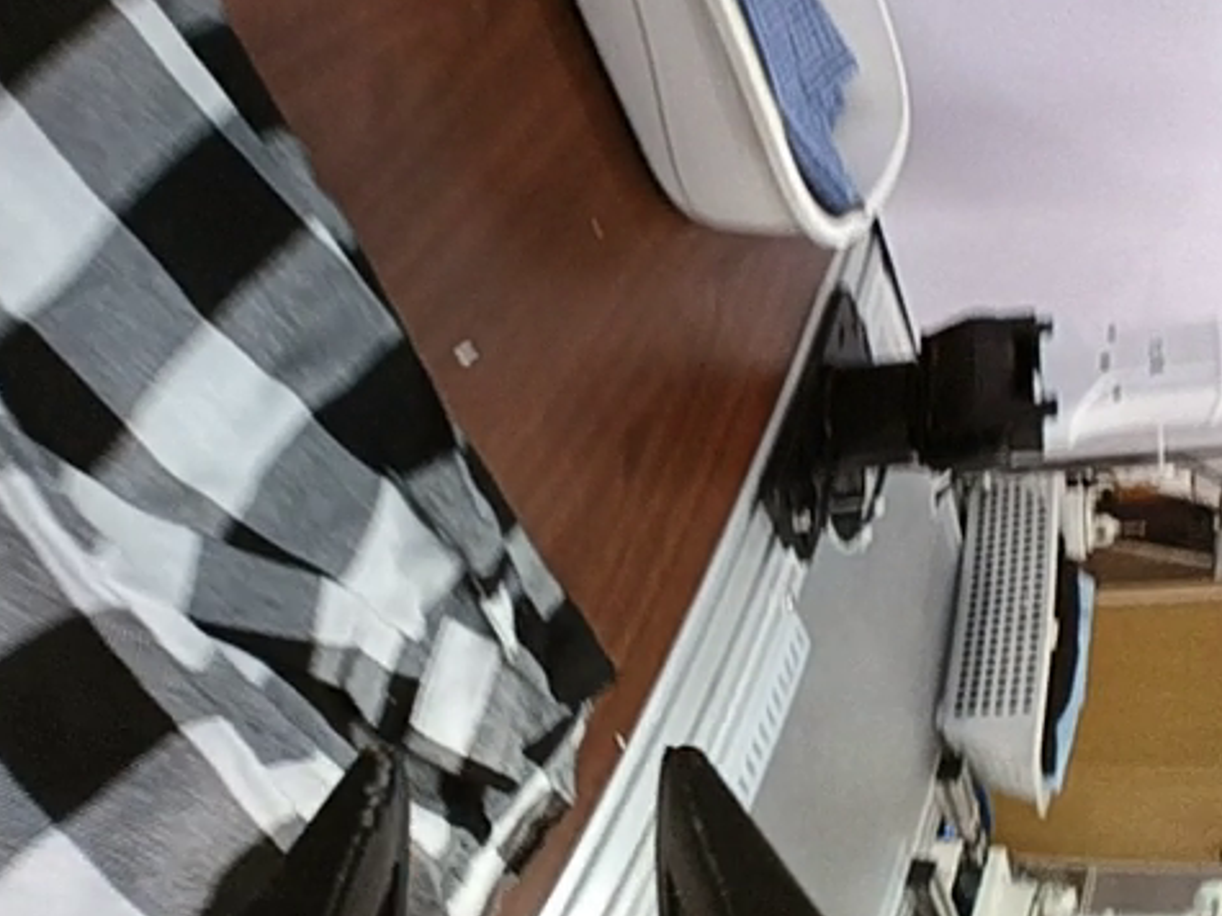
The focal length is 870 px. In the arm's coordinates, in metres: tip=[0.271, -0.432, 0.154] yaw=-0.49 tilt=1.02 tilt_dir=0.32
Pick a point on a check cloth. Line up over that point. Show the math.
Check cloth: pixel (14, 338)
Where the gripper would land: (111, 650)
Error right in the picture ≈ -0.031 m
Error up in the picture ≈ 0.069 m
Picture right, in the arm's axes = (cos(yaw), sin(yaw)) = (cos(-0.49), sin(-0.49)) = (0.882, -0.471)
Picture up, in the arm's axes = (-sin(yaw), cos(yaw)) = (0.471, 0.882)
Move = error right * picture right + error up * picture up = -0.031 * (0.882, -0.471) + 0.069 * (0.471, 0.882) = (0.005, 0.075) m
Goal = tip + move = (0.271, -0.432) + (0.005, 0.075) = (0.276, -0.357) m
Length of the move = sqrt(0.005^2 + 0.075^2) = 0.075 m
Lined up before moving (within 0.02 m)? 0.075 >= 0.02, so no
